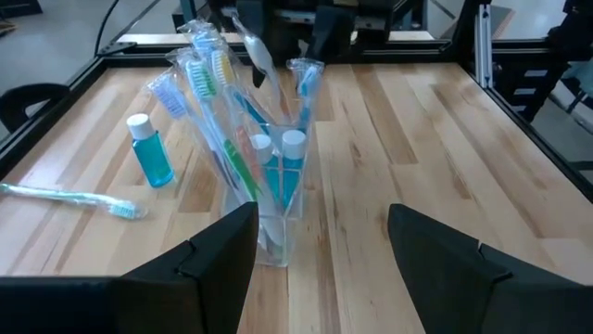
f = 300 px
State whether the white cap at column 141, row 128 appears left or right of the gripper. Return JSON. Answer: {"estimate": "left"}
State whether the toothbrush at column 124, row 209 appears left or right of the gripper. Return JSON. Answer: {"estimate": "left"}
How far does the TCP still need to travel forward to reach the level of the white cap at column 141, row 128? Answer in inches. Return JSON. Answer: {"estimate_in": 8.6}
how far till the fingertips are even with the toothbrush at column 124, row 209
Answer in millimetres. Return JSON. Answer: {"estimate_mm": 199}
